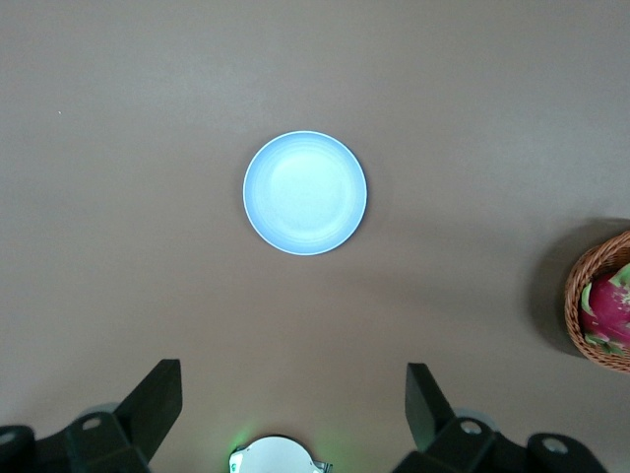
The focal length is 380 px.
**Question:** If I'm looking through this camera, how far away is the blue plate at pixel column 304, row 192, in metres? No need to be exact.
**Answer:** 0.63m

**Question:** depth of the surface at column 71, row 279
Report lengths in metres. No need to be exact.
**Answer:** 0.70m

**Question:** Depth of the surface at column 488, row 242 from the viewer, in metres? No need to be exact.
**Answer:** 0.64m

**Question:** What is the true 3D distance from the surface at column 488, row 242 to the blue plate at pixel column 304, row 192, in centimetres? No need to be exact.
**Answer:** 32cm

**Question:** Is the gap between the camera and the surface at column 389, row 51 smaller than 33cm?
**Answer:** no

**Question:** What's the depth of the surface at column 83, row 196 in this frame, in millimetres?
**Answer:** 664mm

